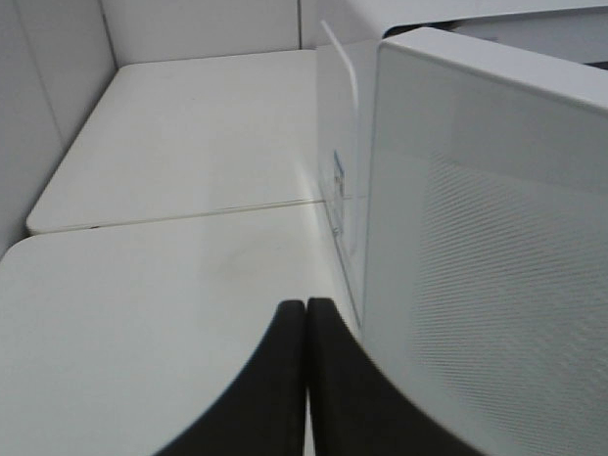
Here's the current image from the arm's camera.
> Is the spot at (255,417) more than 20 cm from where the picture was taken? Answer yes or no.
no
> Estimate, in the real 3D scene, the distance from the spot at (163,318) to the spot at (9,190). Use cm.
20.9 cm
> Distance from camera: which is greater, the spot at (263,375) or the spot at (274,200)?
the spot at (274,200)
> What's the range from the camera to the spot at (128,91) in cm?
69.0 cm
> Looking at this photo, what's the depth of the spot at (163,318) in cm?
35.3 cm
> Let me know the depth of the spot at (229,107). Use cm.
62.6 cm
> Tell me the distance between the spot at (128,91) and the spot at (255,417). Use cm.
70.2 cm
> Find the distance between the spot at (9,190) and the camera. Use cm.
43.7 cm
